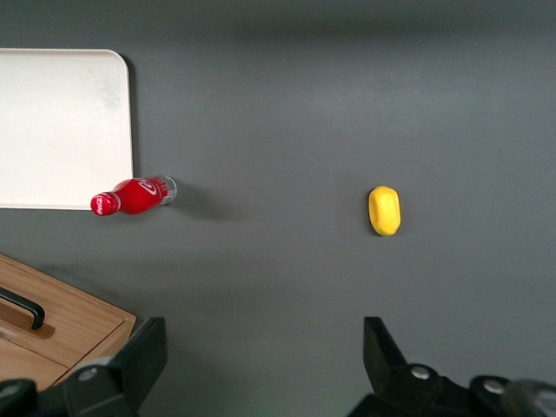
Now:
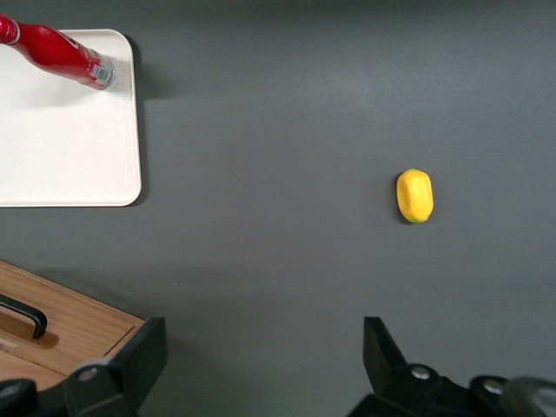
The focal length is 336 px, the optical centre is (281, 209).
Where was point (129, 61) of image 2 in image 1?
[124, 79]
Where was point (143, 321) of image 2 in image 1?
[136, 318]
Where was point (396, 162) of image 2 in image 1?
[368, 178]
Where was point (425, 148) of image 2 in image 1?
[396, 166]
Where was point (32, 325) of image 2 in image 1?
[31, 317]
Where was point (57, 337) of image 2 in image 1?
[54, 329]
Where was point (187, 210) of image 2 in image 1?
[175, 216]
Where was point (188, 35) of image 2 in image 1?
[179, 55]
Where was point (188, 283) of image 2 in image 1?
[174, 283]
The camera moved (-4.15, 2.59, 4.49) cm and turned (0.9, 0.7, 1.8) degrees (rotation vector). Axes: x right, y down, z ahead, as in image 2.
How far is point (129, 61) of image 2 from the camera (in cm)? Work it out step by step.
In image 1: (124, 79)
Lens distortion: small
Corrected for the turn = (124, 79) rotated by (-0.9, -0.7, -1.8) degrees = (116, 89)
Parallax in y = 89 − 61 = 28 px
Pixels from centre = 89 − 209 = -120 px
Depth = (focal length × move down − pixels from centre × move ahead) ÷ parallax = (336 × 2.59 − (-120) × 4.49) ÷ 28 = (870.24 − (-538.8)) ÷ 28 = 1409.04 ÷ 28 = 50.3 cm
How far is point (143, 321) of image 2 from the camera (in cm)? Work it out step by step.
In image 1: (136, 318)
Lens distortion: small
Corrected for the turn = (136, 318) rotated by (-0.9, -0.7, -1.8) degrees = (134, 329)
Parallax in x = 134 − 143 = -9 px, too small to triangulate
Depth ≈ 56.2 cm
